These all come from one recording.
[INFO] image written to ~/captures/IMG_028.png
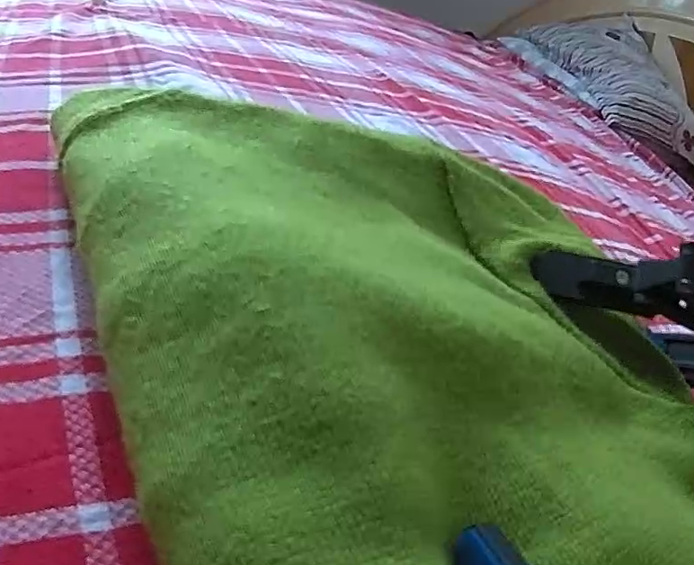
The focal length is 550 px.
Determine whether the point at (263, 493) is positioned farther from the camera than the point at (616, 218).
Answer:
Nope.
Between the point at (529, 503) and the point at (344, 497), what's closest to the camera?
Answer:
The point at (344, 497).
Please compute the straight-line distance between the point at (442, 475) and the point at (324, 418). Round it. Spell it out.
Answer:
Three centimetres.
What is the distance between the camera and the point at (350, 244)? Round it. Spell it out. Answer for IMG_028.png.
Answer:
Sixteen centimetres.
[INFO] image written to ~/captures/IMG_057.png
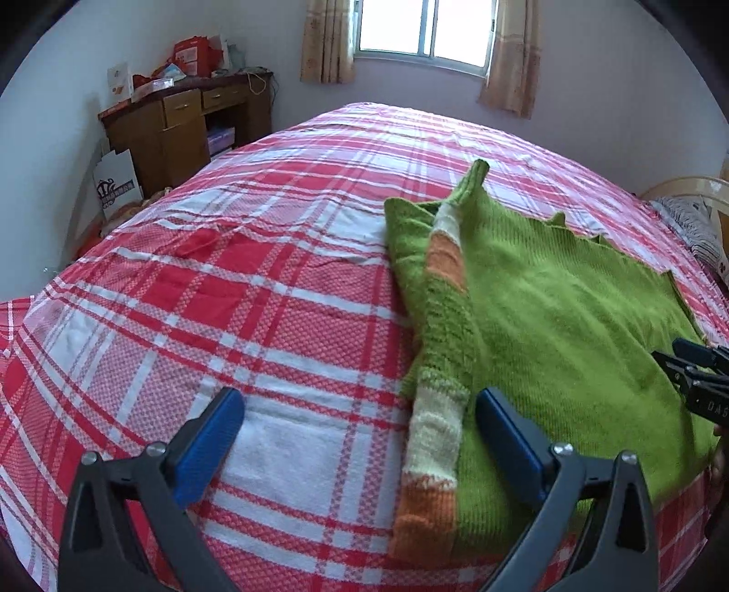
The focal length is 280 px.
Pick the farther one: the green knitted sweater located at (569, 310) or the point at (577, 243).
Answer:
The point at (577, 243).
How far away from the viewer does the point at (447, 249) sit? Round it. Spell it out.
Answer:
Fifteen centimetres.
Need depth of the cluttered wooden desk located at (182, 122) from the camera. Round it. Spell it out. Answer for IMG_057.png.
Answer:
Ninety-six centimetres.
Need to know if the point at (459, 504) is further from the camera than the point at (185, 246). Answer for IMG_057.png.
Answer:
Nope.
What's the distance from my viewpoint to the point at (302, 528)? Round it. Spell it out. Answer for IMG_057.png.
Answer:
Eight centimetres.
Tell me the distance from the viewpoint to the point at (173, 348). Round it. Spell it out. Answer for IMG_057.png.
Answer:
Twelve centimetres.
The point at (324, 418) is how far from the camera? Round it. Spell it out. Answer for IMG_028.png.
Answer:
Eleven centimetres.
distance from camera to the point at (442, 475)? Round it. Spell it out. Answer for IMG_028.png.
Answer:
Eleven centimetres.
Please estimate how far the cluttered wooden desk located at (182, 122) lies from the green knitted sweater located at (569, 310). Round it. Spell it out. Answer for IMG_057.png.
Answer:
One hundred sixty-two centimetres.
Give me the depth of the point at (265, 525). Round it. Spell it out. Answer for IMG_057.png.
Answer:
Eight centimetres.
